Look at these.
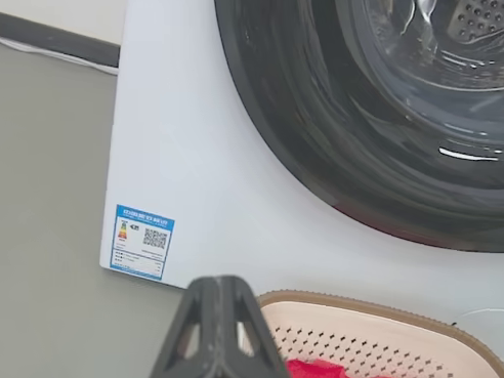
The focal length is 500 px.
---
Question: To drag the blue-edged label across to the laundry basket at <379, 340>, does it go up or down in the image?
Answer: down

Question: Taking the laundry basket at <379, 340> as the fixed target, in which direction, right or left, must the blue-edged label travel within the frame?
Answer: right

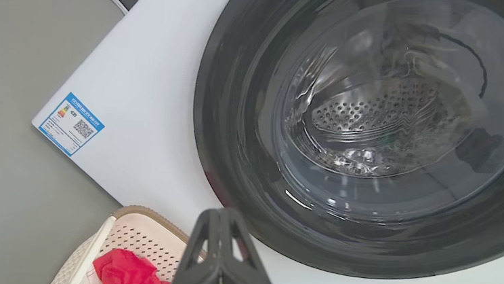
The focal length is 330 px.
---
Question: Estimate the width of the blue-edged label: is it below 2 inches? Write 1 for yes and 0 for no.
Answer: 0

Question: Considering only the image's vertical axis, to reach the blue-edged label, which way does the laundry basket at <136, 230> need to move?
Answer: up

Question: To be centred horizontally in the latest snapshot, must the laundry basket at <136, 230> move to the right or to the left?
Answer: right

